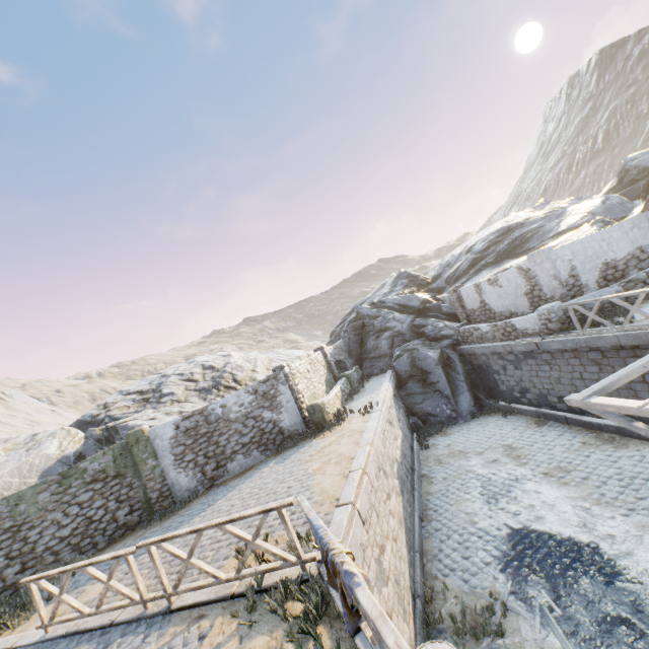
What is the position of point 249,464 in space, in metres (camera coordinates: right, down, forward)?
(-2.98, 5.61, 12.96)

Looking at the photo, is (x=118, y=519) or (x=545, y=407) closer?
(x=118, y=519)

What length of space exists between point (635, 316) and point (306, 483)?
11619 mm

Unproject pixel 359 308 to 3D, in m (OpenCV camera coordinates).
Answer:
(2.56, -1.15, 23.75)

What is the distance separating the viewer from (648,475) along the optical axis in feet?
27.9

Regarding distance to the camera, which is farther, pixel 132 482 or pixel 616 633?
pixel 132 482

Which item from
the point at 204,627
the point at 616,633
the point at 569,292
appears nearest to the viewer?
the point at 204,627

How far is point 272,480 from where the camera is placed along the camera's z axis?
406 inches

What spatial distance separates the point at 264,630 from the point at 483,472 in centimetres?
986

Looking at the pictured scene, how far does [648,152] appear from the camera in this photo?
25.6 meters

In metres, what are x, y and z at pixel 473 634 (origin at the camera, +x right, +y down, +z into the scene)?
(2.94, 6.13, 6.42)

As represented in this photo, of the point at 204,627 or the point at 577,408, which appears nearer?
the point at 204,627

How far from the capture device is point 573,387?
11.9 meters

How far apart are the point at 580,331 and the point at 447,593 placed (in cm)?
892

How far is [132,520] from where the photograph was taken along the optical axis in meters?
11.5

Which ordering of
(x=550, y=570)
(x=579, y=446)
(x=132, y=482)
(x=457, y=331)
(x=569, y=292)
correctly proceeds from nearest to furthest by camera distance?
(x=550, y=570)
(x=579, y=446)
(x=132, y=482)
(x=569, y=292)
(x=457, y=331)

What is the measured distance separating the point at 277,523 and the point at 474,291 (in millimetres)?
14678

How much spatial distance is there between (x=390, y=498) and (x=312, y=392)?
7463mm

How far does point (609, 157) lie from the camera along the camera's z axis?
3066 inches

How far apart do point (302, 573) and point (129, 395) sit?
20.5 metres

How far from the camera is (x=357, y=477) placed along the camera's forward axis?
758cm

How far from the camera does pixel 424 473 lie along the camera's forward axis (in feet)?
44.2

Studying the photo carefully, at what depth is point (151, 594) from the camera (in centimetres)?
619
